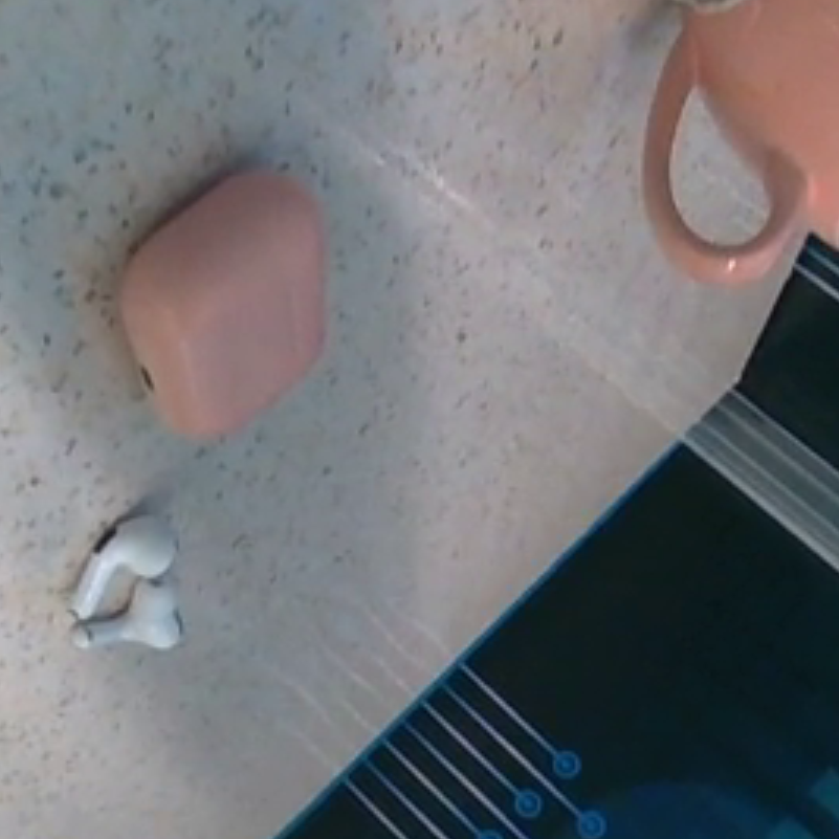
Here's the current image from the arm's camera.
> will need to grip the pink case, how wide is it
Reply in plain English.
Maybe 1.7 in.
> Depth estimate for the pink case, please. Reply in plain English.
It's roughly 9.0 in from the lens.
